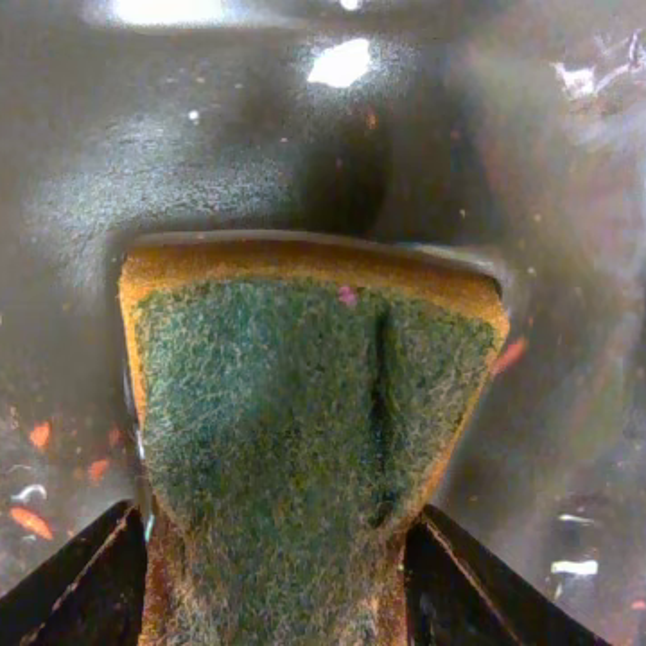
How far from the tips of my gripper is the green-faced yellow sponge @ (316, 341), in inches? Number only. 1.4
